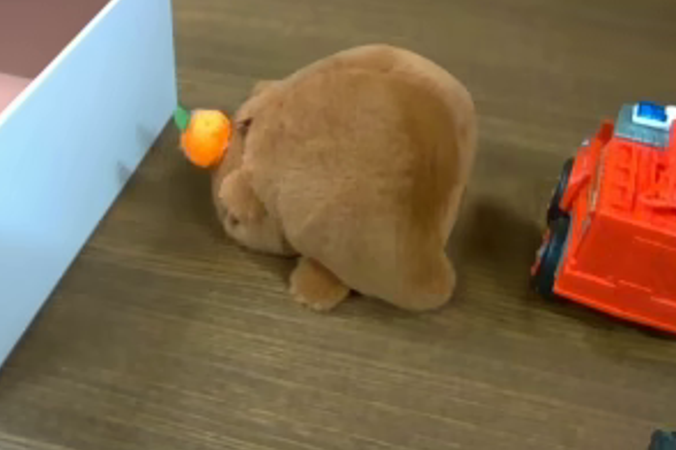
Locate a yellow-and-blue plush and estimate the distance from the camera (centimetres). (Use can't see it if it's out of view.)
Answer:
can't see it
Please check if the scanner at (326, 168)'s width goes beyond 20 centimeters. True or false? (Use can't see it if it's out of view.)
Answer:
can't see it
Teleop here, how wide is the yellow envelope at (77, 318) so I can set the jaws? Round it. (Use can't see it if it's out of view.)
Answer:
can't see it
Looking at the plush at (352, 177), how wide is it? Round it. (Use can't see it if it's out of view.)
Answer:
10 centimeters
